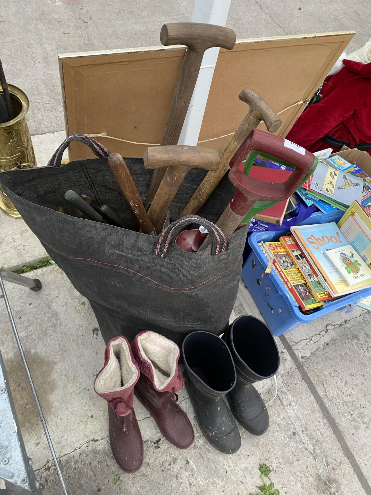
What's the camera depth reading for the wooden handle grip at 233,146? Maybe 29.3 inches.
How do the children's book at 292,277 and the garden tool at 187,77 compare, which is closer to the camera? Closer: the garden tool
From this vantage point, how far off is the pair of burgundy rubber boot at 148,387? Estimated at 33.8 inches.
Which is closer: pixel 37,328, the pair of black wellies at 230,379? Pretty sure it's the pair of black wellies at 230,379.
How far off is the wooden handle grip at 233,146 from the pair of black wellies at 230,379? approx 19.8 inches
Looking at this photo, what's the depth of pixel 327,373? Approximately 42.9 inches.
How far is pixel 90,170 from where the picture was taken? Pixel 90,170 sits about 31.6 inches away.
